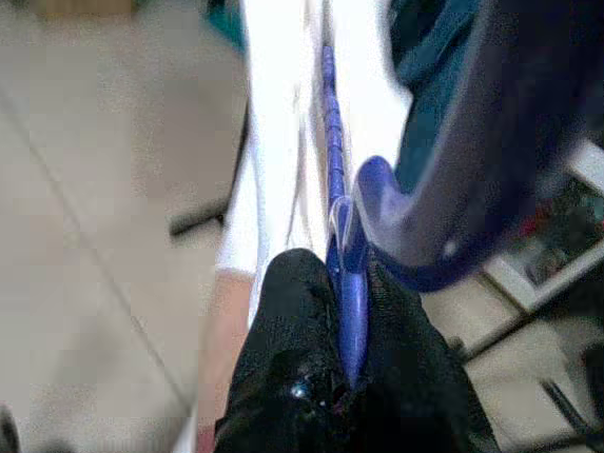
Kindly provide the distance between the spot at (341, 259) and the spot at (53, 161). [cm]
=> About 111.2 cm.
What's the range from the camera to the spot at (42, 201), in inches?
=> 36.8 in.
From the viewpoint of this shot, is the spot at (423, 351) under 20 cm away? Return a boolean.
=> True
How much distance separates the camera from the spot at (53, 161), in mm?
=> It's 1004 mm away.
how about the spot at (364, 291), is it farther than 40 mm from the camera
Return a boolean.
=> True
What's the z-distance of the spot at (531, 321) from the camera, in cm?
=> I'd say 71.0 cm.
